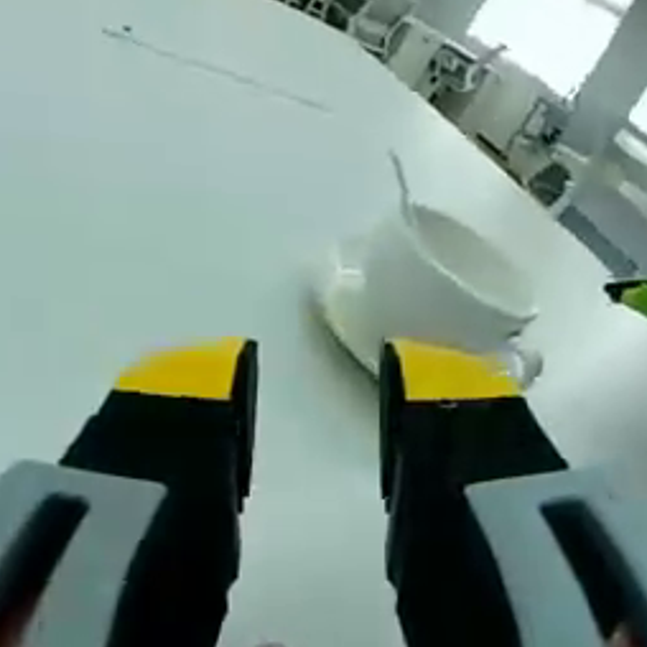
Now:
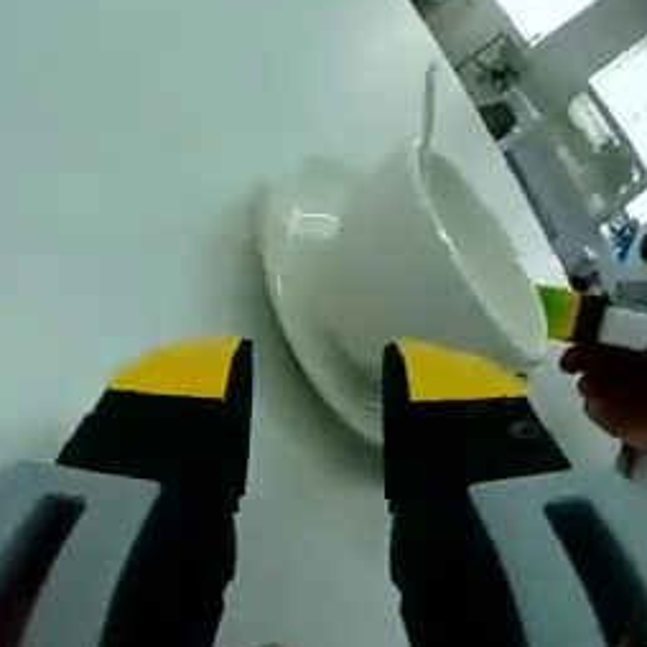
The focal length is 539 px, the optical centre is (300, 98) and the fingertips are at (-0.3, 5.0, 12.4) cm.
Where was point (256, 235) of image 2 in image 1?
[323, 299]
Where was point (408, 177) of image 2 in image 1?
[397, 224]
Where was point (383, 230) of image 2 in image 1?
[396, 271]
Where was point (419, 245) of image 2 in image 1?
[423, 275]
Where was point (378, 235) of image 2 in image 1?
[394, 276]
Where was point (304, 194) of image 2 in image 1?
[341, 262]
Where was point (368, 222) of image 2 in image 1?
[383, 268]
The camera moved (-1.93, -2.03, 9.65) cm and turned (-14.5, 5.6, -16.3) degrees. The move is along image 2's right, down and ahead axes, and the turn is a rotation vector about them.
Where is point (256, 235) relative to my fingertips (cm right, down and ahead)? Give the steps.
Match in image 1: (323, 299)
Lens distortion: too large to triangulate
Depth by eye ≈ 21.9 cm
Right of the camera = (x - centre x) · depth / focal length = (256 - 300) · 21.9 / 539 = -1.8 cm
Down from the camera = (y - centre y) · depth / focal length = (235 - 98) · 21.9 / 539 = 5.6 cm
From the fingertips = (right, down, depth) - fingertips = (-1.8, 5.6, 21.9) - (-0.3, 5.0, 12.4) = (-1.5, 0.6, 9.5) cm
Is that point where the fingertips would close? no
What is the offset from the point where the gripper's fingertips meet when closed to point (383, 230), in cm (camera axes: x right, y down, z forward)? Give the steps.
Match in image 1: (396, 271)
Lens distortion: too large to triangulate
Depth by eye ≈ 17.0 cm
Right of the camera ≈ 2.7 cm
Down from the camera ≈ 4.3 cm
From the fingertips = (right, down, depth) - fingertips = (2.7, 4.3, 17.0) - (-0.3, 5.0, 12.4) = (3.0, -0.7, 4.6) cm
Is that point where the fingertips would close? no
